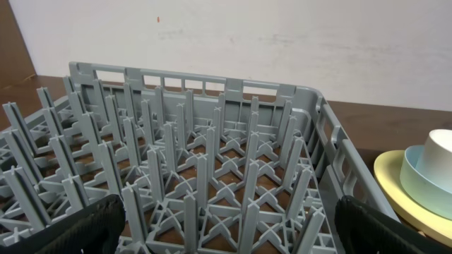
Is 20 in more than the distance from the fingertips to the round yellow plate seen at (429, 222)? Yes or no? yes
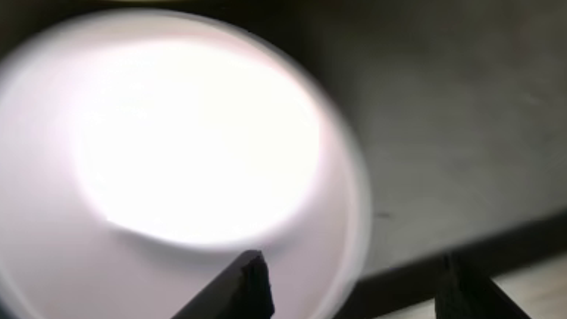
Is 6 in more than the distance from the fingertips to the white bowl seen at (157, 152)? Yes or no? yes
